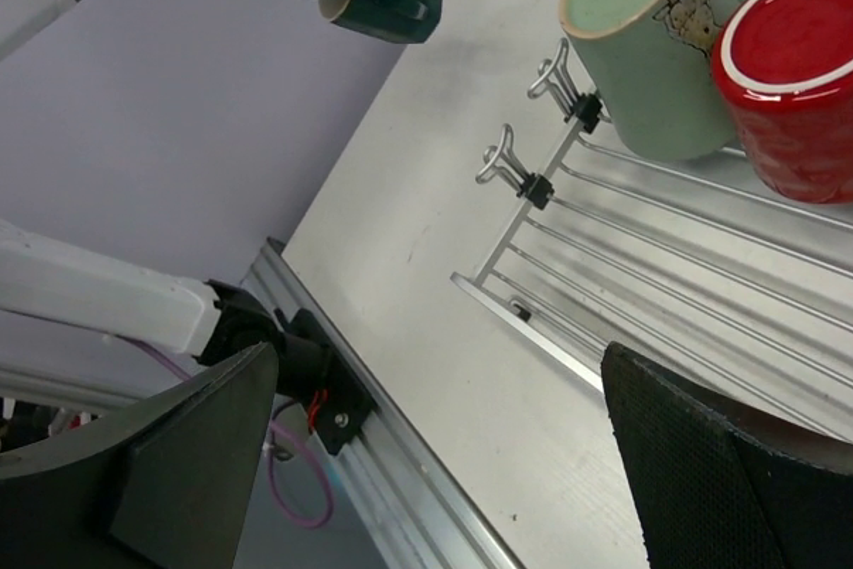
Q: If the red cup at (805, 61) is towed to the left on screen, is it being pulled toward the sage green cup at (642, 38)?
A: Yes
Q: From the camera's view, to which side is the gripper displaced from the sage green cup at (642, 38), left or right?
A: Left
